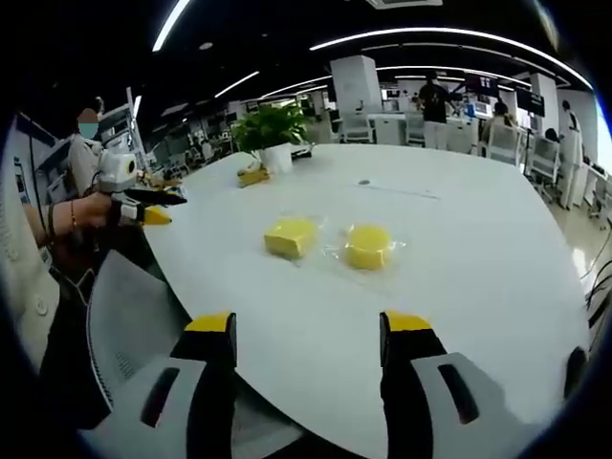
Q: If the round yellow block at pixel (x=368, y=248) and the potted plant traded places, would the round yellow block at pixel (x=368, y=248) then be on the left or right of the potted plant in the photo?
A: left
Q: If a scanner swept across the photo starting from its right edge, which would it reach first, the round yellow block at pixel (x=368, y=248) or the potted plant?
A: the round yellow block
Q: Which side of the photo, top or bottom, should a crop start from so that the round yellow block at pixel (x=368, y=248) disappears before the potted plant?
A: bottom
